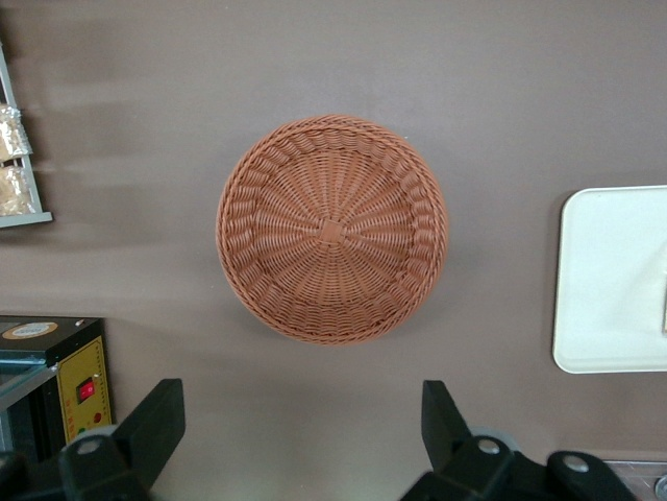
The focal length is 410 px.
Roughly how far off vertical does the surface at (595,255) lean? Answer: around 90 degrees
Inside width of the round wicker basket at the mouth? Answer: around 27 cm
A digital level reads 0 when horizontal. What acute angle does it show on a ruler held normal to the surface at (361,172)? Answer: around 89 degrees
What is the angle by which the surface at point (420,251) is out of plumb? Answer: around 37 degrees
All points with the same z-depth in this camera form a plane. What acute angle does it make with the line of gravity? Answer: around 79 degrees
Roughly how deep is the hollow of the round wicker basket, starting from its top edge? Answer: around 5 cm
